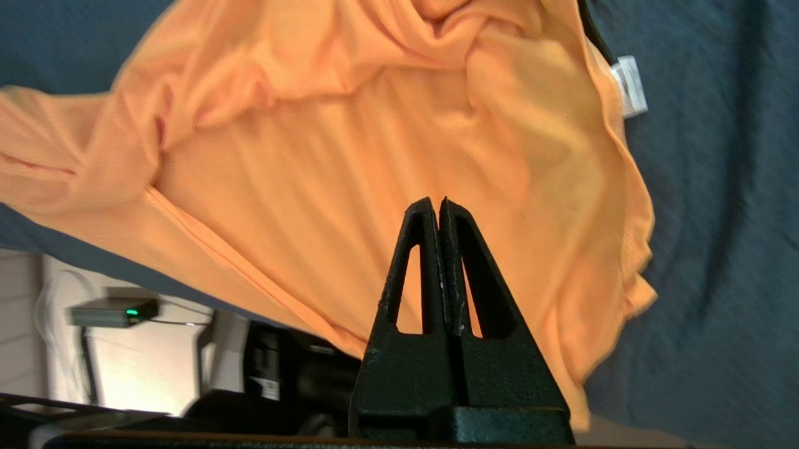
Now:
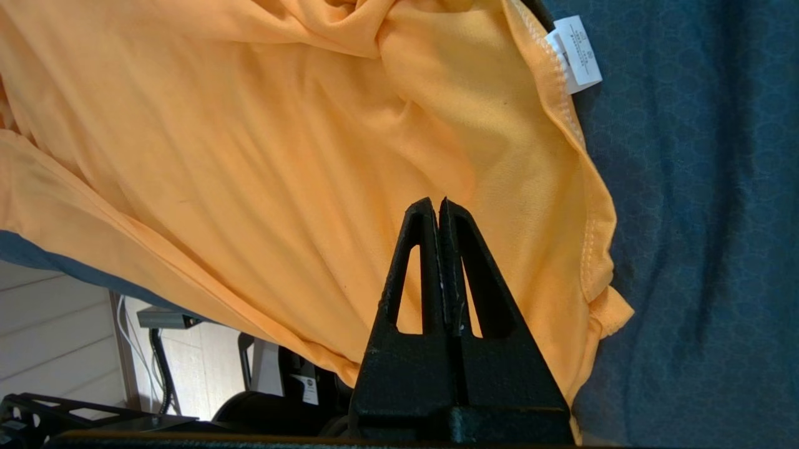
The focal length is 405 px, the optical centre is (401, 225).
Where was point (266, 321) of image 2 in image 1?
[298, 305]
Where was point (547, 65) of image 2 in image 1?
[611, 91]
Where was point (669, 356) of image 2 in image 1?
[674, 334]
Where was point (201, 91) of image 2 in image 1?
[266, 78]
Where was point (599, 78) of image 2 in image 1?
[646, 108]
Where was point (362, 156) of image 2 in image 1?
[426, 153]
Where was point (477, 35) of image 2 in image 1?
[554, 61]
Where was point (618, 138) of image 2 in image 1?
[653, 155]
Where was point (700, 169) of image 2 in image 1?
[710, 184]
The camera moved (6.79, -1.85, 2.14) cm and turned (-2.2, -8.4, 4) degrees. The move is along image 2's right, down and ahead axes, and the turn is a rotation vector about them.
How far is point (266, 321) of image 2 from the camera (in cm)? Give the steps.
Same point in image 1: (298, 305)
Lens distortion: small
Corrected for the turn = (298, 305) rotated by (2.2, 8.4, -4) degrees = (365, 292)
Shift in x = 365 − 266 = 99 px
Pixels from centre = 365 − 401 = -36 px
Depth = (focal length × move right − pixels from centre × move ahead) / shift = (405 × 6.79 − (-36) × 2.14) / 99 = (2749.95 − (-77.04)) / 99 = 2826.99 / 99 = 28.6 cm
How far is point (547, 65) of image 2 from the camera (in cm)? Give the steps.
Same point in image 1: (611, 91)
Lens distortion: small
Corrected for the turn = (611, 91) rotated by (2.2, 8.4, -4) degrees = (685, 42)
Shift in x = 685 − 547 = 138 px
Pixels from centre = 685 − 401 = 284 px
Depth = (focal length × move right − pixels from centre × move ahead) / shift = (405 × 6.79 − 284 × 2.14) / 138 = (2749.95 − 607.76) / 138 = 2142.19 / 138 = 15.5 cm
